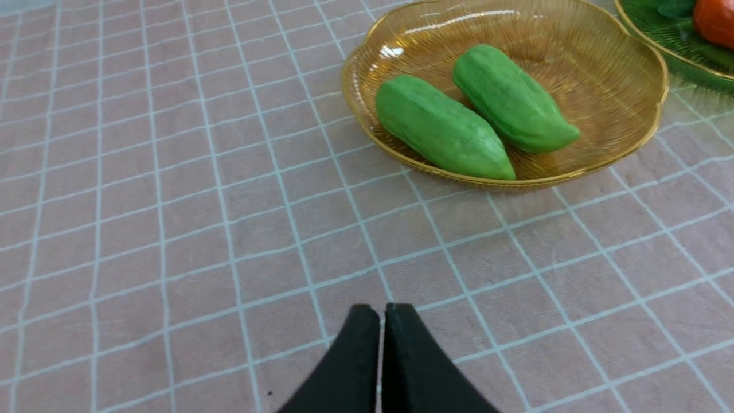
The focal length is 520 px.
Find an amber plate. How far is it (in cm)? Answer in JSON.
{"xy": [600, 70], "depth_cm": 44.0}
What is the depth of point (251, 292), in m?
0.34
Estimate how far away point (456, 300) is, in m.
0.33
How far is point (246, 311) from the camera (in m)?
0.34
